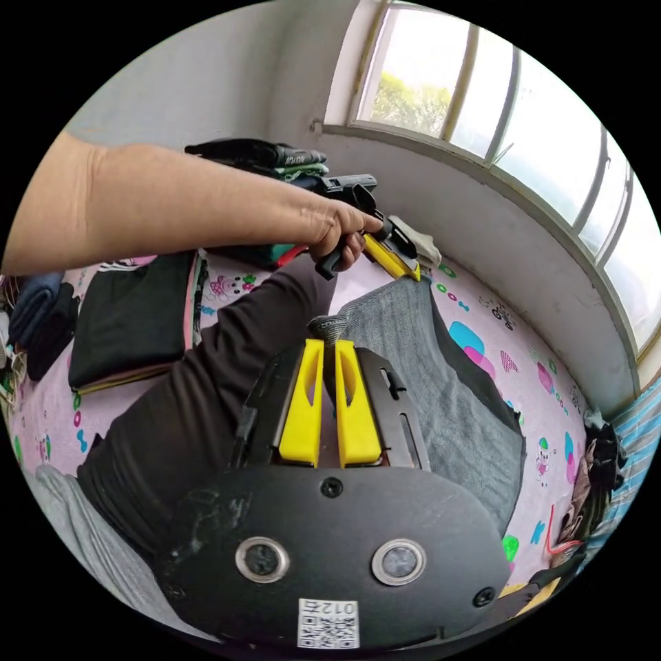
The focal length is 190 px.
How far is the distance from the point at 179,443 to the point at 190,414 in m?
0.05

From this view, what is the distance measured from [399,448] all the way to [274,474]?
4.3cm

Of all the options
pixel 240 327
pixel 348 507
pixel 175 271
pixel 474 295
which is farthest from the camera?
pixel 474 295

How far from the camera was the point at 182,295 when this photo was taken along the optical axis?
0.47 metres

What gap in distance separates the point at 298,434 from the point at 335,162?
1.31m

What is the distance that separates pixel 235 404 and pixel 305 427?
27.3 cm

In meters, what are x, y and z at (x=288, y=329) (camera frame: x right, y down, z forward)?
(-0.088, -0.016, 0.386)

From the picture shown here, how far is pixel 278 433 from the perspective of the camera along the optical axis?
0.06 m

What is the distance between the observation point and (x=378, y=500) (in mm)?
40

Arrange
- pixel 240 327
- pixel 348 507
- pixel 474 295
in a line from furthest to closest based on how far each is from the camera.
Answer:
1. pixel 474 295
2. pixel 240 327
3. pixel 348 507

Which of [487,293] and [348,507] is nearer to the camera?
[348,507]

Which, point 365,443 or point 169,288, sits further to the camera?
point 169,288

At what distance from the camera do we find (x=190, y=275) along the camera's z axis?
513 millimetres

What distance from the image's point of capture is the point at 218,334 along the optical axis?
1.093ft

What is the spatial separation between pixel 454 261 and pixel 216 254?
1.27 metres

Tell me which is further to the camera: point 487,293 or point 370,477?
point 487,293

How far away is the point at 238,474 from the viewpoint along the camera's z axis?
45mm

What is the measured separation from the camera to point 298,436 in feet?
0.21

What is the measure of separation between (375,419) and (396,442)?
1.3 centimetres

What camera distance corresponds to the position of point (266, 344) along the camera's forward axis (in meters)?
0.35

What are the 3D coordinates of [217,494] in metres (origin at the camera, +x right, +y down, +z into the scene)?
(-0.033, 0.045, 0.038)

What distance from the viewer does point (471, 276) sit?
973mm

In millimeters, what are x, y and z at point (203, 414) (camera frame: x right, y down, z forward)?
(-205, 124, 255)
